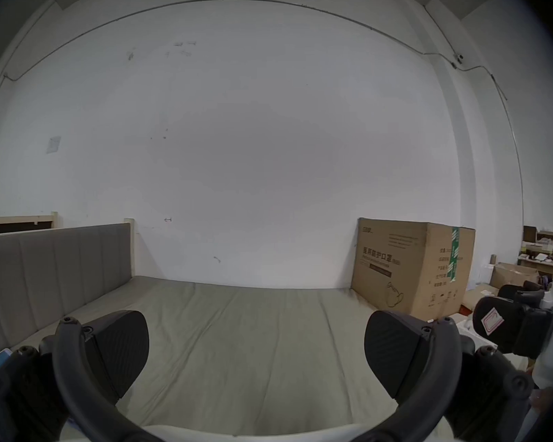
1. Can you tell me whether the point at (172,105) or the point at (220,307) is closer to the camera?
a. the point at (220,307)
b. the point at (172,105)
a
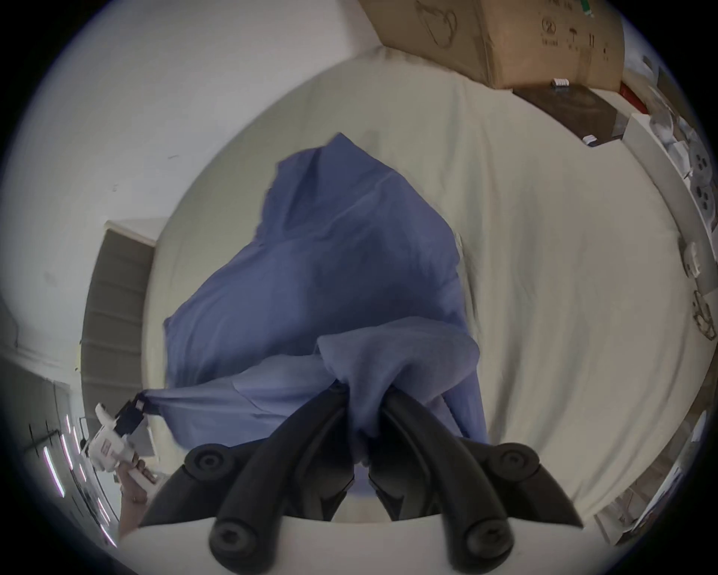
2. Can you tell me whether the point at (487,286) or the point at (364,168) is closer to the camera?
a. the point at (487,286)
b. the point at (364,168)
a
